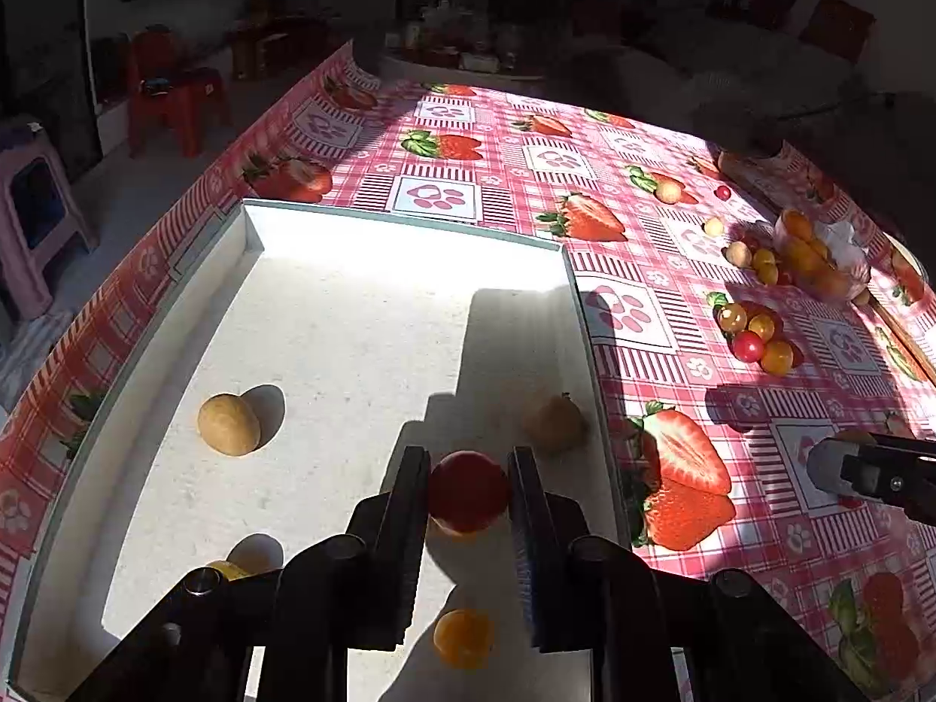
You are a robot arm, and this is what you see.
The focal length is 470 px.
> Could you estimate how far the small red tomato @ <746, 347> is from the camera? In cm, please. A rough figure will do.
Roughly 27 cm
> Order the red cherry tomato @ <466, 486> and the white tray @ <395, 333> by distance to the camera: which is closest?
The red cherry tomato
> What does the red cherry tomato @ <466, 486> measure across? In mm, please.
Roughly 21 mm
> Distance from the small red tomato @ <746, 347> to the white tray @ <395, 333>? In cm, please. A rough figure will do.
Roughly 23 cm
